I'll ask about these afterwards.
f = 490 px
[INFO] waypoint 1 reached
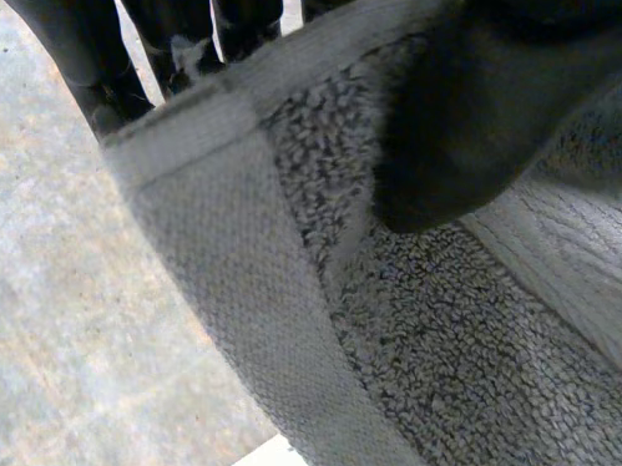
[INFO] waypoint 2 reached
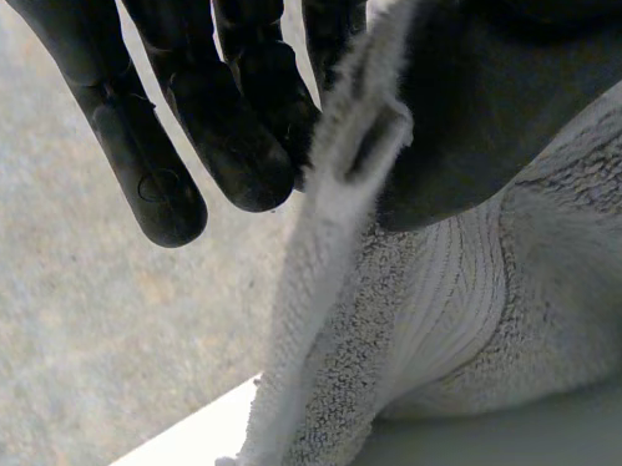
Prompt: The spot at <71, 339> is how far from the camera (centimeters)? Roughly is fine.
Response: Estimated at 53 cm.

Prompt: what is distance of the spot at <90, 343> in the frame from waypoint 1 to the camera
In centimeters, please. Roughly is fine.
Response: It's 57 cm away.

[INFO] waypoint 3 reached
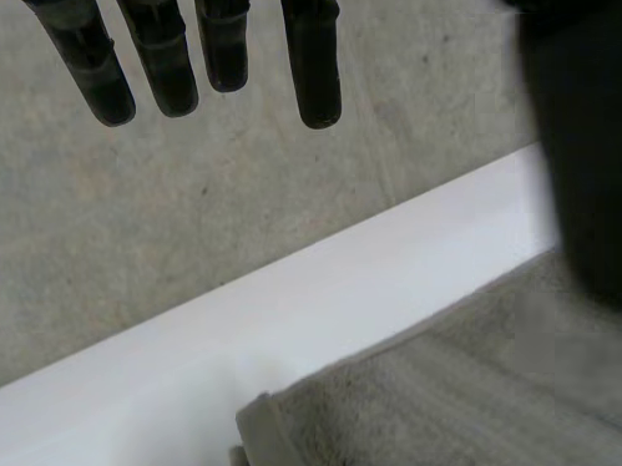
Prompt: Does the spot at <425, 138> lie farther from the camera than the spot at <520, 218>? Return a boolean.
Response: True

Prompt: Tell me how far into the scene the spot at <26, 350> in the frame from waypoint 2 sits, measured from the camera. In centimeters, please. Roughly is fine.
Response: 52 cm or so.

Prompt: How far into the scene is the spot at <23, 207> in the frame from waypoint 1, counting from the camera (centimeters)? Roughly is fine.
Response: The depth is 53 cm.

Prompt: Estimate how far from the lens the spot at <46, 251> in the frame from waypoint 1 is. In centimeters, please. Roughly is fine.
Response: Roughly 54 cm from the viewpoint.

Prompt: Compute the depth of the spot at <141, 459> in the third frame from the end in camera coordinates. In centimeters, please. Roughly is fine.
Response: Close to 50 cm.

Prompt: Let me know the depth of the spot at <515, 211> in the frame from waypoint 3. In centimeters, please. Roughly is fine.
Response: 45 cm from the camera.

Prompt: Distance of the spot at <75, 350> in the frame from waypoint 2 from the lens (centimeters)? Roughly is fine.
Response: Close to 53 cm.

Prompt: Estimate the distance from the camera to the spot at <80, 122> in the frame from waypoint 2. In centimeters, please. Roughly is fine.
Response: About 54 cm.

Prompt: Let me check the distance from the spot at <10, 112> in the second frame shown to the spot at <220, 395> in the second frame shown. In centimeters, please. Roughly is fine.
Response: Straight line: 39 cm.

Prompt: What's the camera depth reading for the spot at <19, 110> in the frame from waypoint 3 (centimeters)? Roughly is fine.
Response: Looks like 45 cm.

